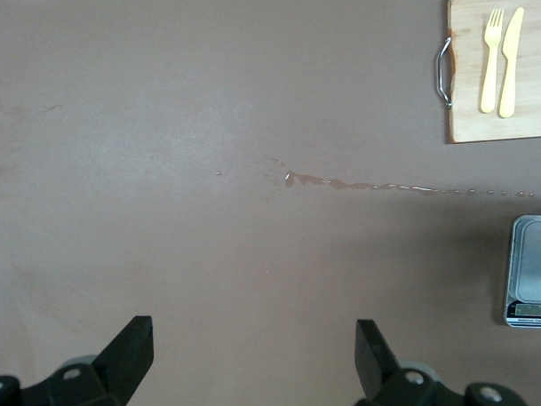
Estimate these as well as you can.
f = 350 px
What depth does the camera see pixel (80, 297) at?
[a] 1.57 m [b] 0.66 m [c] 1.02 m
[b]
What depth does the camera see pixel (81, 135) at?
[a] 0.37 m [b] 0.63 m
[b]
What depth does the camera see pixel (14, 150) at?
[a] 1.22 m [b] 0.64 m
[b]
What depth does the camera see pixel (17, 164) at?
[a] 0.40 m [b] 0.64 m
[b]
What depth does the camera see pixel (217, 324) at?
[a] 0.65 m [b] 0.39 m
[a]
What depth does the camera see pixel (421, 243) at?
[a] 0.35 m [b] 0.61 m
[b]
